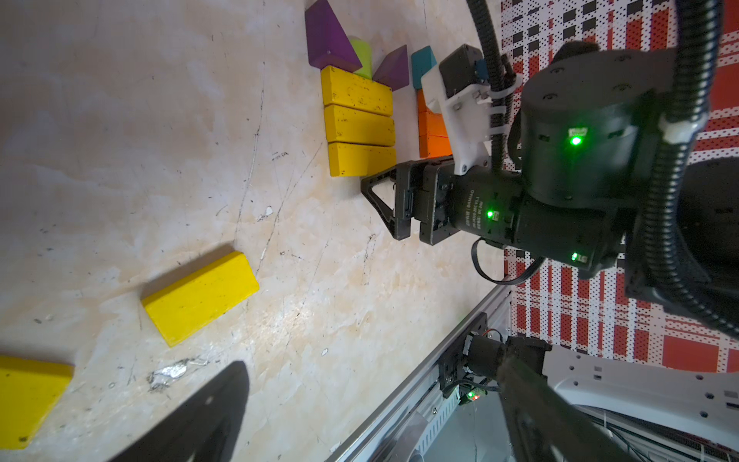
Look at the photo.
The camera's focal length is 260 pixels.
> Do you know how wide the yellow block at (186, 305) is, in cm?
3.2 cm
> how far is it the yellow block at (186, 305) to the teal block at (422, 58)
I need it in cm.
35.2 cm
> Quick one: the yellow block at (186, 305) or the teal block at (422, 58), which is farther out from the camera?
The teal block
